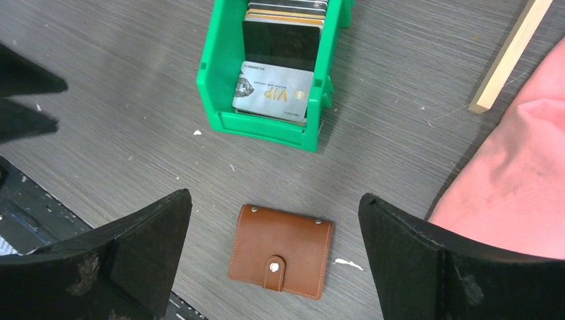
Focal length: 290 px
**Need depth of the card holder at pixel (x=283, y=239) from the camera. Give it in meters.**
0.309

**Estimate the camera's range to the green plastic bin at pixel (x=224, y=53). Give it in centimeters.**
28.9

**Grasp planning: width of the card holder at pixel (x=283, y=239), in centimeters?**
10.3

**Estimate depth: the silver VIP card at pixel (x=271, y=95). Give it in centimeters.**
31.6

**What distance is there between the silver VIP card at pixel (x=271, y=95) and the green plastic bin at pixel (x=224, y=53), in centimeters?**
6.5

